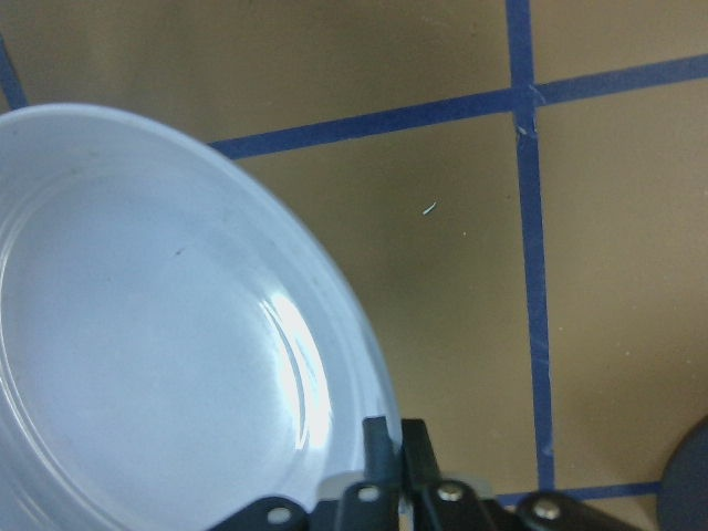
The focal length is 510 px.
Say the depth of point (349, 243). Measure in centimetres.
Estimated at 26.3 cm.

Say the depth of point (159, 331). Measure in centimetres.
Estimated at 16.8 cm.

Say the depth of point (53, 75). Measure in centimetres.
Estimated at 24.4 cm.

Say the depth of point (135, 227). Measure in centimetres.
Estimated at 16.1 cm.

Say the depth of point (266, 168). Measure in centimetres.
Estimated at 25.2 cm.

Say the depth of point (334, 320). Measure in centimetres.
Estimated at 16.5 cm.

